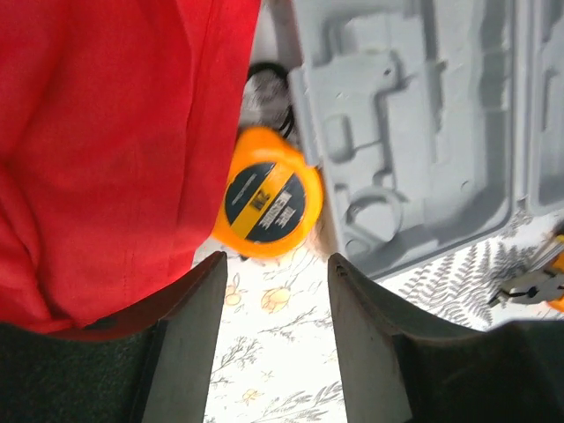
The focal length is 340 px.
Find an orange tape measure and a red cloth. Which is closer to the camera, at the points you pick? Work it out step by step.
Orange tape measure: at (273, 198), depth ≈ 16.7 cm
Red cloth: at (122, 90), depth ≈ 13.5 cm
Comparison: 13.5 < 16.7
Closer: red cloth
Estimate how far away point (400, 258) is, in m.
0.201
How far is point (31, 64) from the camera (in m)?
0.121
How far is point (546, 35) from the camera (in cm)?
19.9
